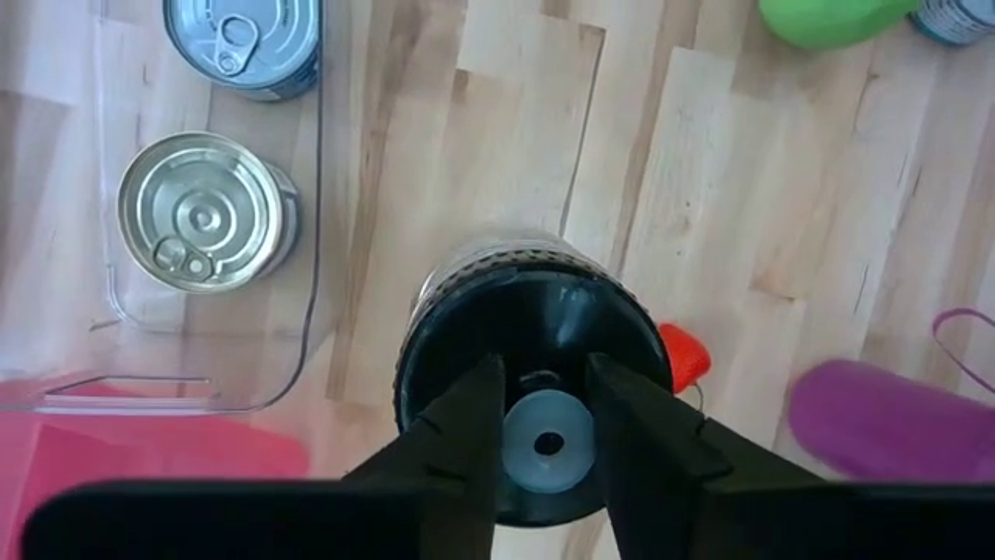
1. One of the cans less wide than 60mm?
Nope.
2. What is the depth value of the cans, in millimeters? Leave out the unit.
270
